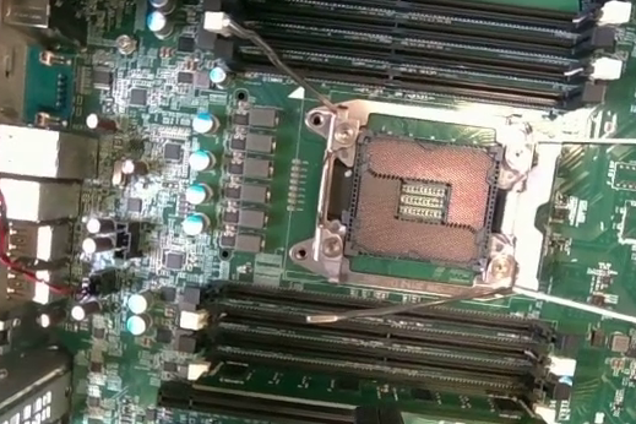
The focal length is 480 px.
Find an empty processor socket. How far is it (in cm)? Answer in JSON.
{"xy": [423, 200], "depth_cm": 20.1}
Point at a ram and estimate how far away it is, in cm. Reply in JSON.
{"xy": [472, 403], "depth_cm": 19.3}
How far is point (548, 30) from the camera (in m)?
0.191
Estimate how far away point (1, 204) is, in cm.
17.8
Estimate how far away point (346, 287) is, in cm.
20.6
